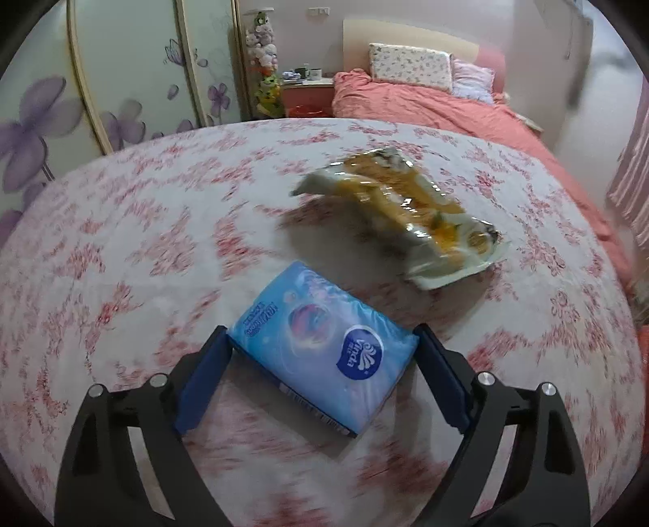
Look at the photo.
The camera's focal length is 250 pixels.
So how far away from us is the crumpled yellow snack bag located at x=401, y=210 in this picture?
a: 12.7 cm b: 26.9 cm
a: 12.7 cm
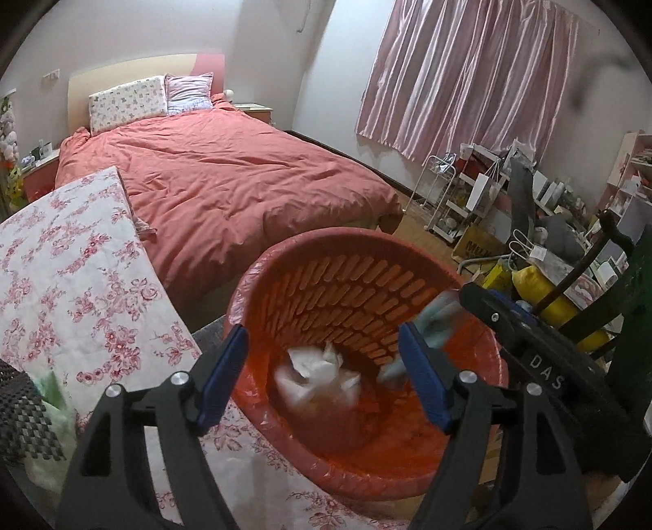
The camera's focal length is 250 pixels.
So how far away from us is the glossy red plastic slotted basket located at x=350, y=294 in this picture?
a: 16.7 cm b: 34.1 cm
b: 34.1 cm
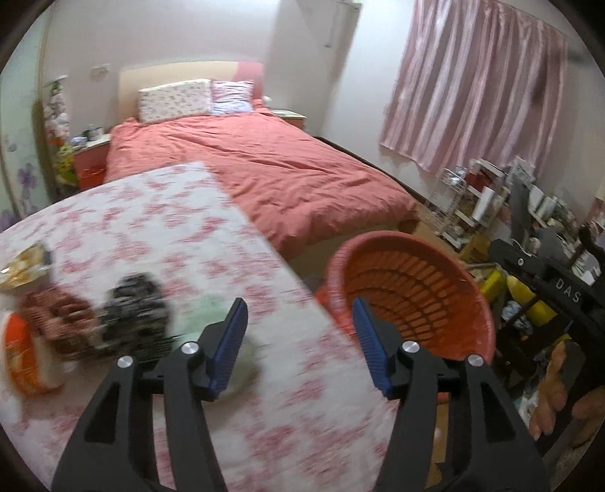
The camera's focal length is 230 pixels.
So how far away from us is the spot at pixel x=389, y=309 in this picture?
a: 87.6 cm b: 45.1 cm
b: 45.1 cm
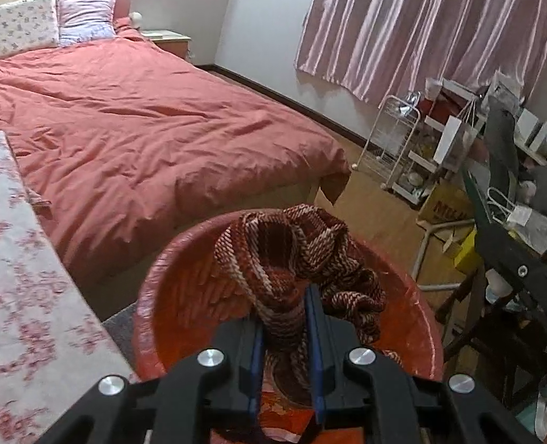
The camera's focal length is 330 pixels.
So how far away from us is the spot at pixel x=239, y=122 in this picture?
a: 105.3 cm b: 52.7 cm c: 210.4 cm d: 26.4 cm
a: 105.3 cm
